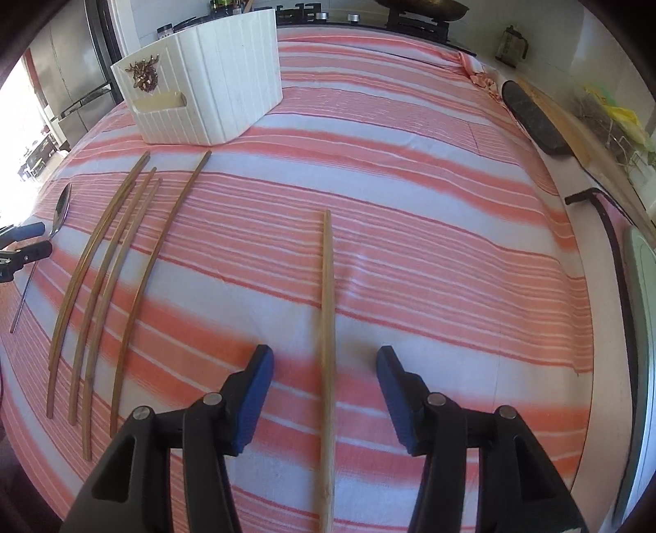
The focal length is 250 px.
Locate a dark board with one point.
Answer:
(533, 119)

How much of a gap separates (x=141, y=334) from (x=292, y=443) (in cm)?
11.0

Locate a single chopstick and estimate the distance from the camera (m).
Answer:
(326, 328), 0.128 m

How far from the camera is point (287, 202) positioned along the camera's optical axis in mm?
165

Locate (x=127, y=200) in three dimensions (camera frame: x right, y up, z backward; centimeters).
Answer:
(-18.4, 7.8, -17.3)

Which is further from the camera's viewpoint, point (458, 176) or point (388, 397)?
point (458, 176)

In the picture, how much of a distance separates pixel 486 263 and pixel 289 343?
136 millimetres

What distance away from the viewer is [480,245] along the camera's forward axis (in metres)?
0.149

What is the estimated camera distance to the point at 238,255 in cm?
14.8

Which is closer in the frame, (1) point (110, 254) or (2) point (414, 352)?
(2) point (414, 352)

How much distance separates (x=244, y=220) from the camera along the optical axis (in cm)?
15.9

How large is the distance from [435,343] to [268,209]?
0.133 metres

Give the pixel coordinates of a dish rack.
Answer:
(621, 145)

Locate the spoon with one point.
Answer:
[59, 217]

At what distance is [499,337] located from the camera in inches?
4.80

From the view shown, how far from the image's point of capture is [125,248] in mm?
149

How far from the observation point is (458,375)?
115 millimetres

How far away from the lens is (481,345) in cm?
12.1

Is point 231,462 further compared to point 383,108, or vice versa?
point 383,108

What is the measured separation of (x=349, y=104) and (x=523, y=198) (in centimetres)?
20.4

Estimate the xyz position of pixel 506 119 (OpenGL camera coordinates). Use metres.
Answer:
(0.284, 0.254, -0.248)
